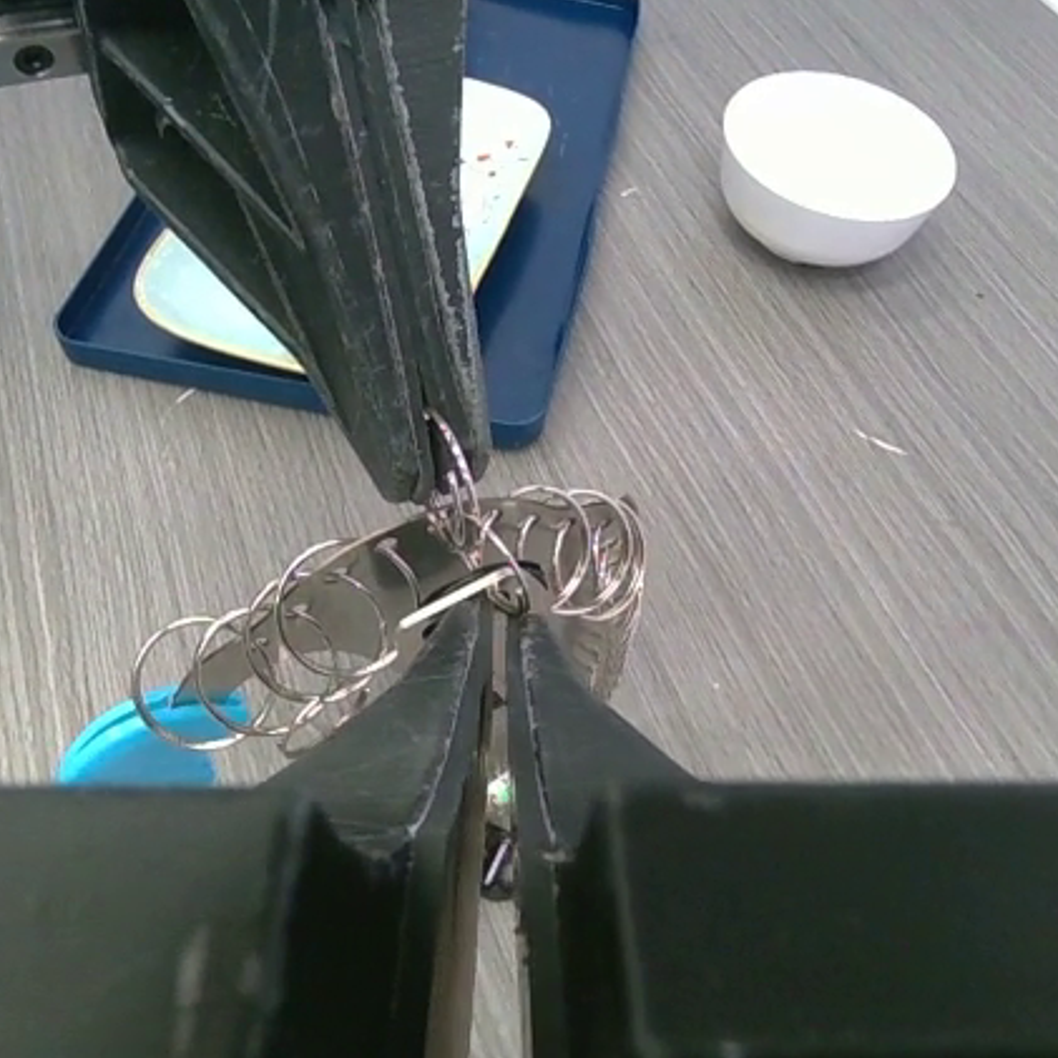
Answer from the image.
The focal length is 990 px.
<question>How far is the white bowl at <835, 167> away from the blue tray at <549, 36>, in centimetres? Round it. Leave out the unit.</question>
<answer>20</answer>
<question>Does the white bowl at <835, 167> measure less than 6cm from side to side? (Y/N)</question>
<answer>N</answer>
